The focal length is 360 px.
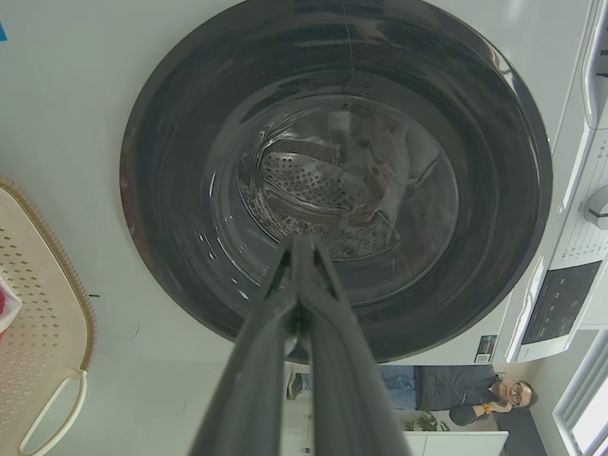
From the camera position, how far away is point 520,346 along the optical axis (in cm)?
56.3

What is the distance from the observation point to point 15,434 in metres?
0.38

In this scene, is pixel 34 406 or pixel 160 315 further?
pixel 160 315

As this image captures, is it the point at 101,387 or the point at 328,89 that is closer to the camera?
the point at 328,89

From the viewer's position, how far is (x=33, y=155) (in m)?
0.43

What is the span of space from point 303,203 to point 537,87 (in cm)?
28.8

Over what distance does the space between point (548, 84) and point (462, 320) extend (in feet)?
0.95

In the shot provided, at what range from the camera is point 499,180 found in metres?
0.37

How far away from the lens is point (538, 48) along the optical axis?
1.062ft

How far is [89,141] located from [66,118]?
0.03m

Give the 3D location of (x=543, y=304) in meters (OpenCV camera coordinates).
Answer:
(0.343, 0.110, 0.509)

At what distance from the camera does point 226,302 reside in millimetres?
503

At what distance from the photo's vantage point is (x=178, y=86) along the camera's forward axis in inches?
13.71

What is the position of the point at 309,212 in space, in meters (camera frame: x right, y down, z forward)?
(0.008, -0.021, 0.497)

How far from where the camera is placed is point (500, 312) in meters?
0.51

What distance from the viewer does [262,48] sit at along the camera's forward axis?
1.090ft

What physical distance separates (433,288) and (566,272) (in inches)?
7.19

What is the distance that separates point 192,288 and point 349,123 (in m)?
0.29

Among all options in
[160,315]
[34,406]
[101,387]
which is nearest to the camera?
[34,406]

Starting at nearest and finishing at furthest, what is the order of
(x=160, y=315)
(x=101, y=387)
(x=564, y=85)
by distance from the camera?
(x=564, y=85) < (x=160, y=315) < (x=101, y=387)

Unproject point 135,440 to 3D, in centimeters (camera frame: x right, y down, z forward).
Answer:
(-38.8, 48.9, 79.0)

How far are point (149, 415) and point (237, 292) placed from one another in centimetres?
59.4
